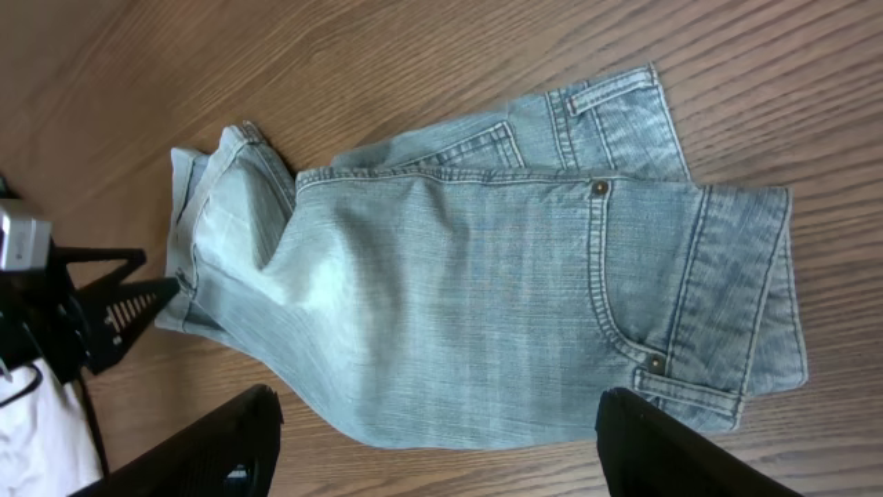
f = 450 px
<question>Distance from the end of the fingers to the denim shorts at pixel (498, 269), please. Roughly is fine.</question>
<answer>Approximately 217mm</answer>
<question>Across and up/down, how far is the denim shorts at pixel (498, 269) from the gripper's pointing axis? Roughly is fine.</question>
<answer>Right: 40mm; down: 70mm</answer>
